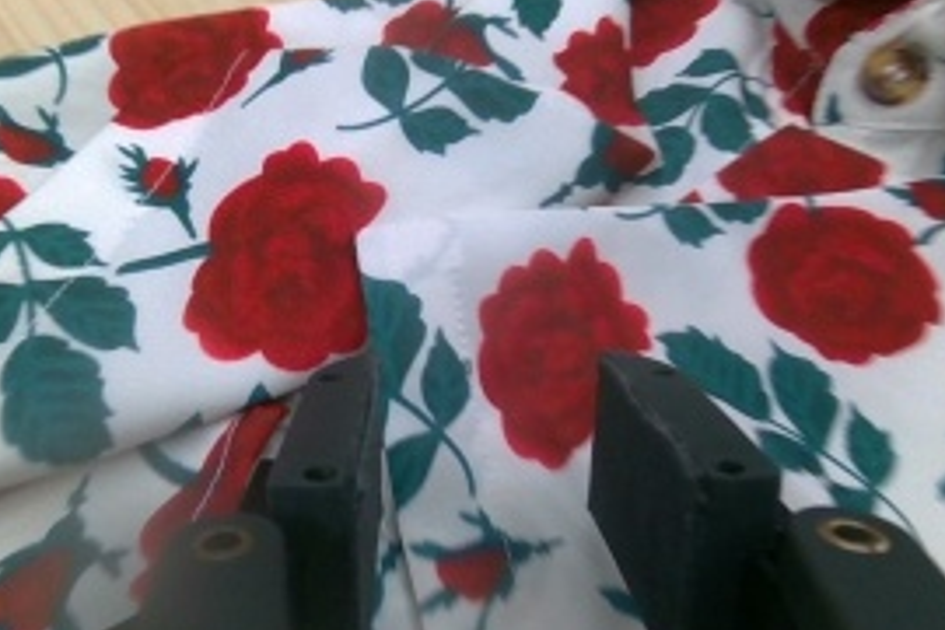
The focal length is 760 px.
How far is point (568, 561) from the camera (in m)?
0.114
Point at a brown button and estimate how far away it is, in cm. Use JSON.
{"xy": [890, 68], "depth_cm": 15.3}
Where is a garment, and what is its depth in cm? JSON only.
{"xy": [453, 302], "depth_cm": 12.3}
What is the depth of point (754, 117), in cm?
15.5
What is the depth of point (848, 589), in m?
0.061
